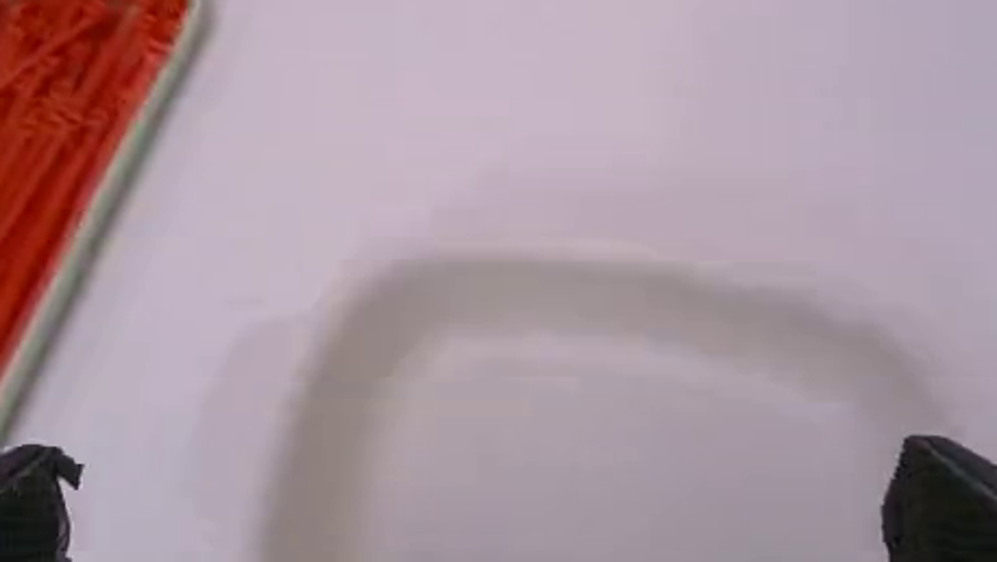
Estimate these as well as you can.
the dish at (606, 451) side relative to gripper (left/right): right
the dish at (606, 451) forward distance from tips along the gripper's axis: 13.3 cm
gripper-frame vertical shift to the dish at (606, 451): down: 12.1 cm
